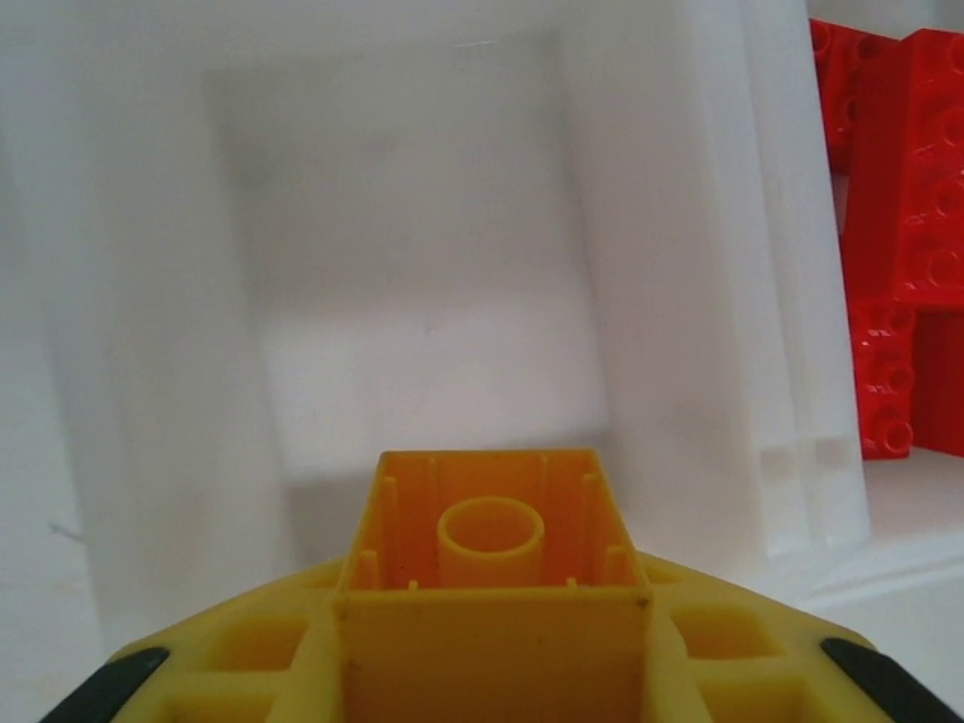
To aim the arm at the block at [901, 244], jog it 10.4 cm right and 3.4 cm up.
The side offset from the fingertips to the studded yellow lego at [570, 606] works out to 0.8 cm right.
